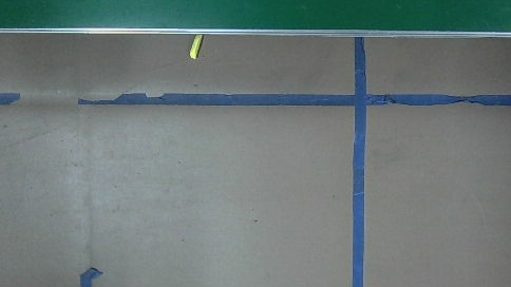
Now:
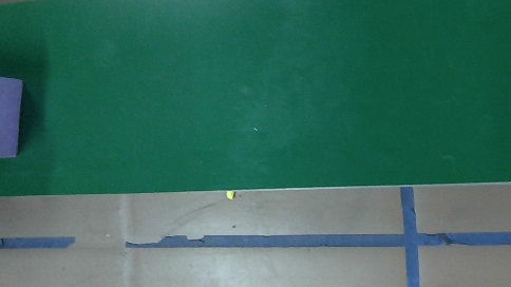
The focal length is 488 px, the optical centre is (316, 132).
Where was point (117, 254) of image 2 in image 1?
[69, 111]
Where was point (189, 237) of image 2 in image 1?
[148, 95]
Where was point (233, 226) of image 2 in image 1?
[194, 84]
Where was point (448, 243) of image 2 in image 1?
[391, 103]
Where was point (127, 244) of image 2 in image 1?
[80, 101]
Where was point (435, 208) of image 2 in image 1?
[383, 71]
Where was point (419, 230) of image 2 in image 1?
[368, 91]
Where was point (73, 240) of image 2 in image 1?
[17, 96]
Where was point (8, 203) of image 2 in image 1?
out of view
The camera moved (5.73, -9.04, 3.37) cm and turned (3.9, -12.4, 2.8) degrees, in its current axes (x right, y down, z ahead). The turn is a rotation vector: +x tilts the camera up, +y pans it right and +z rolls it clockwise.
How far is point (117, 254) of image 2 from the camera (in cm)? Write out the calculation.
In image 1: (69, 111)
Lens distortion: small
Without the rotation = (69, 111) rotated by (-3.9, 12.4, -2.8) degrees = (190, 153)
Disparity in y = 153 - 254 = -101 px
Pixels from centre = 153 - 132 = 21 px
Depth = (focal length × move down - pixels from centre × move ahead) / disparity = (488 × (-9.04) - 21 × 3.37) / (-101) = (-4411.52 - 70.77) / (-101) = -4482.29 / (-101) = 44.4 cm
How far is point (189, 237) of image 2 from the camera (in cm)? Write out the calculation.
In image 1: (148, 95)
Lens distortion: small
Without the rotation = (148, 95) rotated by (-3.9, 12.4, -2.8) degrees = (259, 135)
Disparity in y = 135 - 237 = -102 px
Pixels from centre = 135 - 132 = 3 px
Depth = (focal length × move down - pixels from centre × move ahead) / disparity = (488 × (-9.04) - 3 × 3.37) / (-102) = (-4411.52 - 10.11) / (-102) = -4421.63 / (-102) = 43.3 cm
